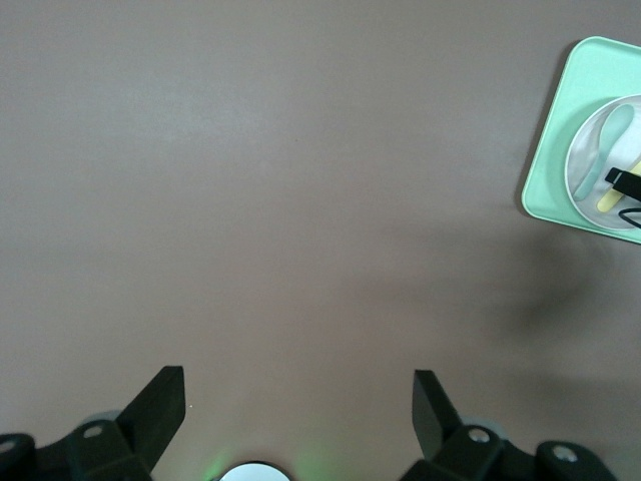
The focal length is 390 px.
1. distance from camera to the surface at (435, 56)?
Approx. 56.2 cm
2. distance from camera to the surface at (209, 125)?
Approx. 57.7 cm
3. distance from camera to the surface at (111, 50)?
Approx. 55.7 cm
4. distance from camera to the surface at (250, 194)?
Approx. 59.6 cm
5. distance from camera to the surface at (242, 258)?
Approx. 61.2 cm
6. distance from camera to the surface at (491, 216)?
Approx. 60.3 cm
